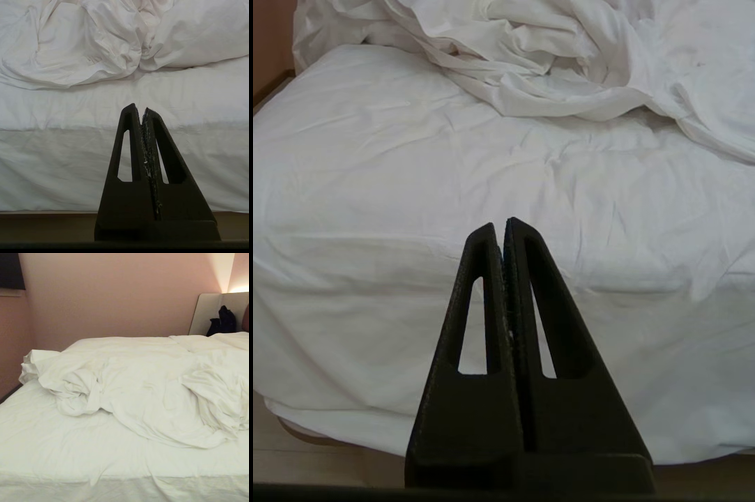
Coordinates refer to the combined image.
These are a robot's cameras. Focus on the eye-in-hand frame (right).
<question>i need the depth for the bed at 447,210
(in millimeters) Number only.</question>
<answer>417</answer>
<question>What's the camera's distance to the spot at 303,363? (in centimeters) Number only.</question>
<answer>44.9</answer>
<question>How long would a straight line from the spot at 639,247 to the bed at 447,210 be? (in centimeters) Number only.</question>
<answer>17.6</answer>
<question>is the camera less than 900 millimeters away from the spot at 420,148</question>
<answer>yes</answer>
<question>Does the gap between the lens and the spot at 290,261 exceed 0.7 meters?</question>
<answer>no</answer>
